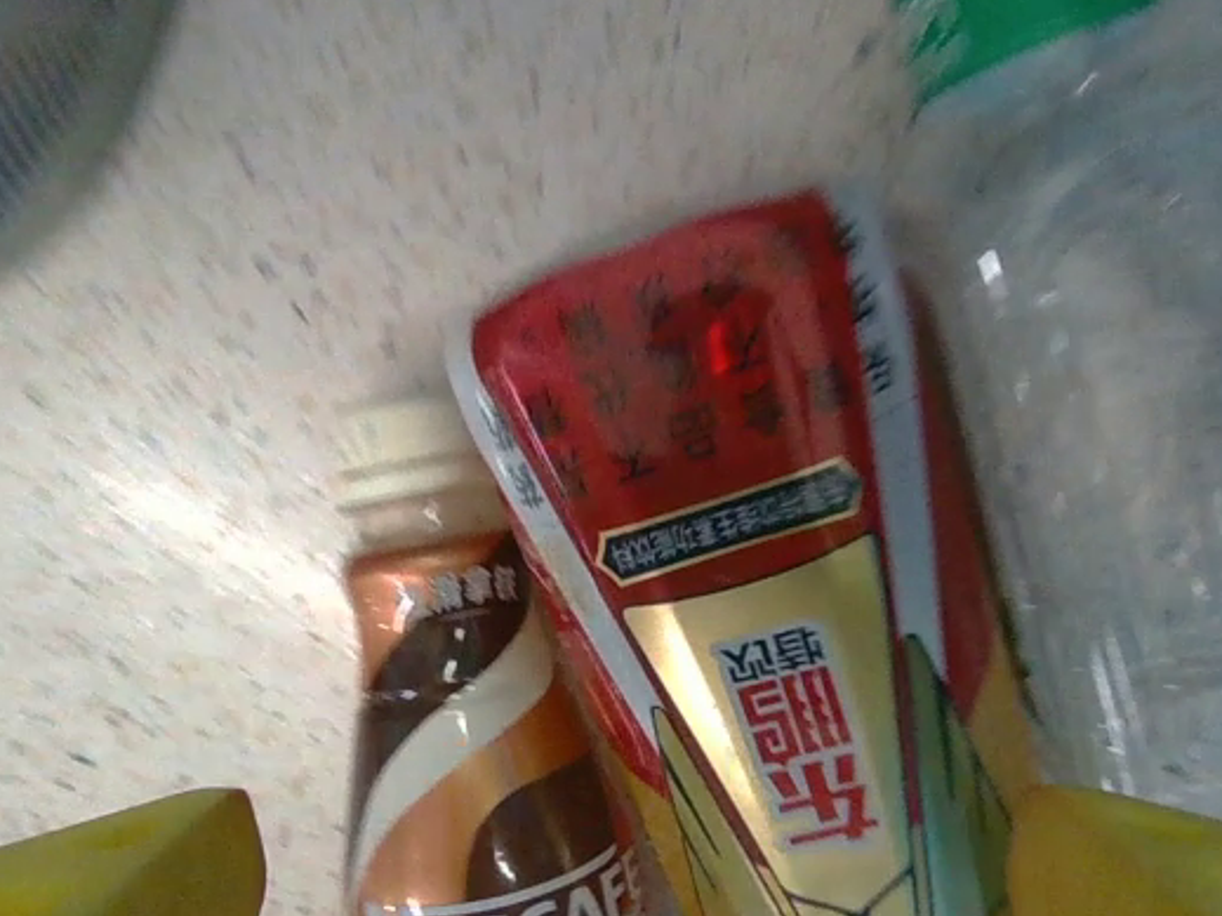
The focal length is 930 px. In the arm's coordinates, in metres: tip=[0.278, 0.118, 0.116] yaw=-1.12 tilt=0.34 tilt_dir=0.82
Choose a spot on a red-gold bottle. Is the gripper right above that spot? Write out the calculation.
Red-gold bottle: pixel (771, 648)
Where the gripper would land: (667, 698)
Error right in the picture ~ 0.014 m
Error up in the picture ~ 0.009 m
Picture right, in the arm's axes = (cos(yaw), sin(yaw)) = (cos(-1.12), sin(-1.12)) = (0.436, -0.900)
Picture up, in the arm's axes = (-sin(yaw), cos(yaw)) = (0.900, 0.436)
Move = error right * picture right + error up * picture up = 0.014 * (0.436, -0.900) + 0.009 * (0.900, 0.436) = (0.014, -0.009) m
New position = tip + move = (0.278, 0.118) + (0.014, -0.009) = (0.292, 0.109) m
Distance to move = sqrt(0.014**2 + (-0.009)**2) = 0.017 m
Lined up (within 0.02 m)? 0.017 < 0.02, so yes
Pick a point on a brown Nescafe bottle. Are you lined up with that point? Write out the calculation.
Brown Nescafe bottle: pixel (481, 860)
Where the gripper would land: (667, 698)
Error right in the picture ~ -0.032 m
Error up in the picture ~ -0.034 m
Picture right, in the arm's axes = (cos(yaw), sin(yaw)) = (cos(-1.12), sin(-1.12)) = (0.436, -0.900)
Picture up, in the arm's axes = (-sin(yaw), cos(yaw)) = (0.900, 0.436)
Move = error right * picture right + error up * picture up = -0.032 * (0.436, -0.900) + (-0.034) * (0.900, 0.436) = (-0.045, 0.014) m
New position = tip + move = (0.278, 0.118) + (-0.045, 0.014) = (0.233, 0.132) m
Distance to move = sqrt((-0.045)**2 + 0.014**2) = 0.047 m
Lined up (within 0.02 m)? 0.047 >= 0.02, so no
